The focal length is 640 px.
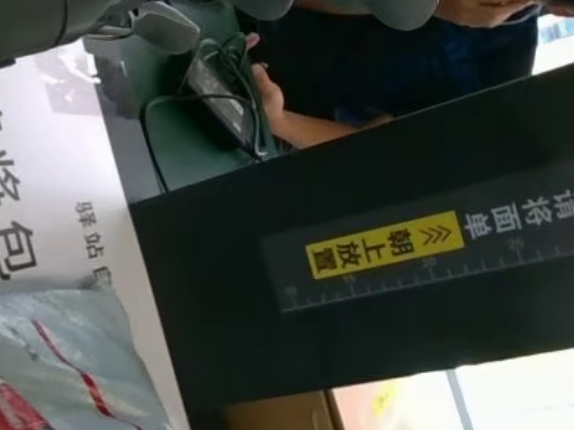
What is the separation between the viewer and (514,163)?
0.34 m

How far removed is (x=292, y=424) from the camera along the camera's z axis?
45.9 centimetres

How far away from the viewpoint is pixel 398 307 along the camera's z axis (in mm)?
370

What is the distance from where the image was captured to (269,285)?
398 millimetres

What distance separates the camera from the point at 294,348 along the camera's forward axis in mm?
398

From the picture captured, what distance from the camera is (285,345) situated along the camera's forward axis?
40.0 centimetres

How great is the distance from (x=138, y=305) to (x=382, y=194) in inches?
6.88

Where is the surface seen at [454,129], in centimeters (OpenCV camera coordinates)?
(9.1, -4.7, 34.4)

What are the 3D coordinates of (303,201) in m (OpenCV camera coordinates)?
(0.009, -0.009, 0.382)

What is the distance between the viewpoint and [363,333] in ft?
1.25

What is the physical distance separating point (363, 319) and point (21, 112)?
0.767 ft

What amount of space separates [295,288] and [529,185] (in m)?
0.15

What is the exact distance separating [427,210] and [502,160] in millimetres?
48

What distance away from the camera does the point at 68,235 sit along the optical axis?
37.3 cm

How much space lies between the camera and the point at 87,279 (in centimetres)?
37.8

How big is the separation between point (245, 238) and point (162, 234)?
0.06 m

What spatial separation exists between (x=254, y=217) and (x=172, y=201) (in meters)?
0.06

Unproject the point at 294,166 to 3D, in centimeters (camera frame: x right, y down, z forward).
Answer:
(0.4, -3.0, 38.1)
